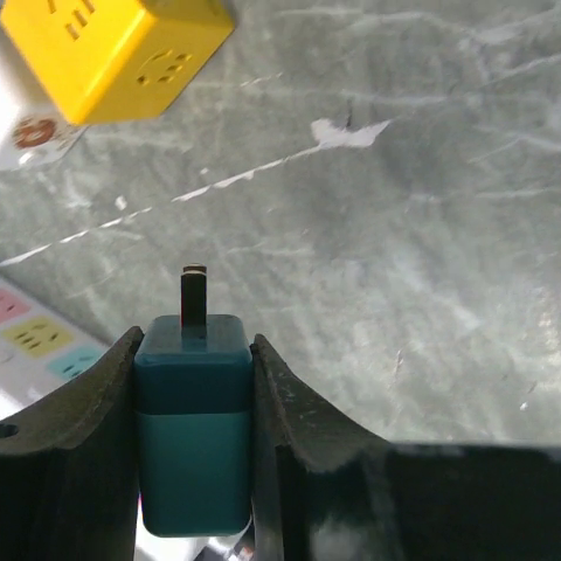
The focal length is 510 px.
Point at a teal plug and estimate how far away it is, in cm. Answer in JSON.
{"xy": [193, 433], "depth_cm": 11.3}
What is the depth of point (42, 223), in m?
0.326
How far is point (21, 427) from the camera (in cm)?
7.9
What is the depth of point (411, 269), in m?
0.209
